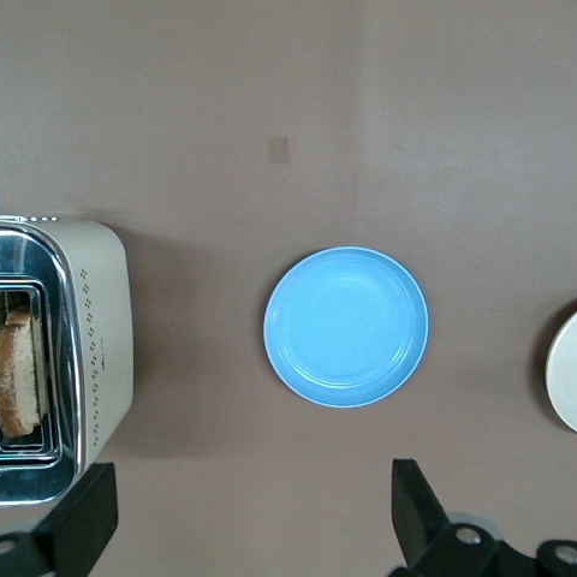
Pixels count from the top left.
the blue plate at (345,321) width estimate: 0.200 m
